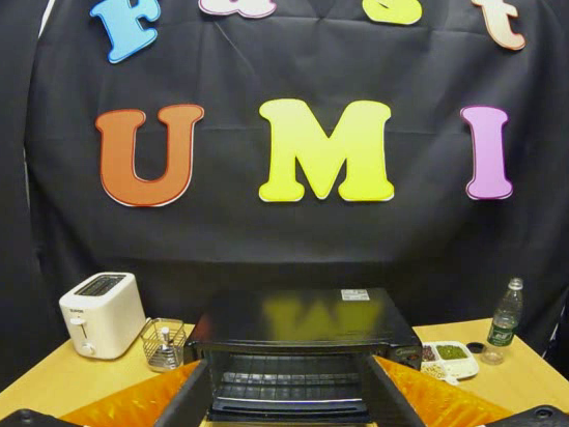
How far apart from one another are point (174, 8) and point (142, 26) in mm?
106

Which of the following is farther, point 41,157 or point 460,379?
point 41,157

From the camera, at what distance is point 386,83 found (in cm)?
77.0

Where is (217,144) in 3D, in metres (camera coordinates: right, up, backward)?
(-0.163, 0.190, -0.773)

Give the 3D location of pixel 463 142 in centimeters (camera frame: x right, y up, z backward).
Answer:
(45.7, 21.1, -74.2)

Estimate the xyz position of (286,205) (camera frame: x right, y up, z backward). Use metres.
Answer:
(0.005, 0.021, -0.770)

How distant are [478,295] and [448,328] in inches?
7.30

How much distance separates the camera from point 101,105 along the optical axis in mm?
754

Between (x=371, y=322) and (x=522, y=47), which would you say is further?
(x=522, y=47)

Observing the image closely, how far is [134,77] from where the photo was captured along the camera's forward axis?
75.3 cm

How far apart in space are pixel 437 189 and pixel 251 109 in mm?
508

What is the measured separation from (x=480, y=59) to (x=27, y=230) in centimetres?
137.1

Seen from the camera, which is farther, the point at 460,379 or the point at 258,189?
the point at 258,189

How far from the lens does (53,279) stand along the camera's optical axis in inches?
31.03

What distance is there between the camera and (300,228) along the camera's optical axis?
2.516 ft

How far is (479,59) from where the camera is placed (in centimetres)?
71.5

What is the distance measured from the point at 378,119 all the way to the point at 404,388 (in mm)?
770

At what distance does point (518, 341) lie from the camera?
0.57 metres

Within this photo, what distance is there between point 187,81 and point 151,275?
56.5 cm

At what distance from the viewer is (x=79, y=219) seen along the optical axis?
76.6 cm

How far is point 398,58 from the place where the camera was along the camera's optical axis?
0.76 m
